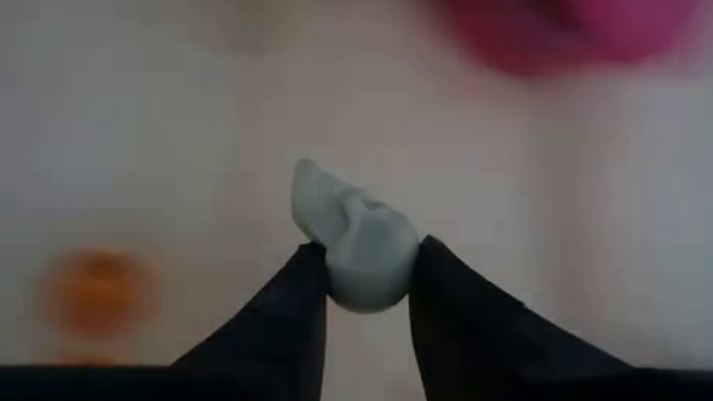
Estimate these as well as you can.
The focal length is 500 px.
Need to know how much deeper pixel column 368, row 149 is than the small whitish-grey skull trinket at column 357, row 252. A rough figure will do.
0.07 m
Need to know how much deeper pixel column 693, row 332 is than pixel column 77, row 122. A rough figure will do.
0.10 m
